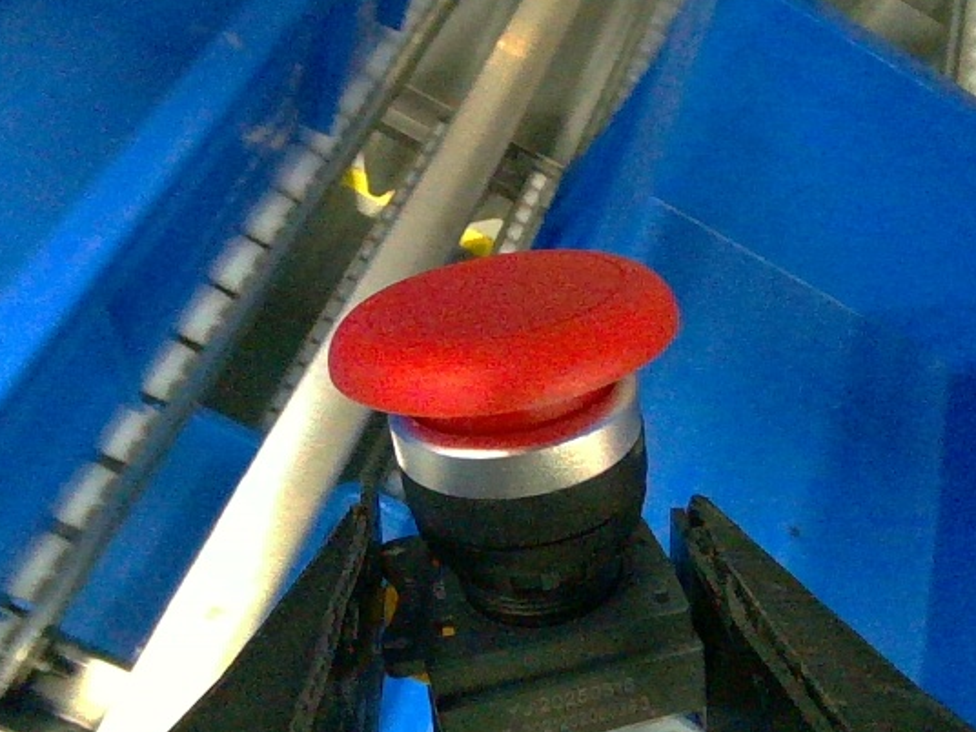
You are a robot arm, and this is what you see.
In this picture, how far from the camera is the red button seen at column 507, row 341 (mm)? 70 mm
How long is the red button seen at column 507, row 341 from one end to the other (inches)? 1.5 in
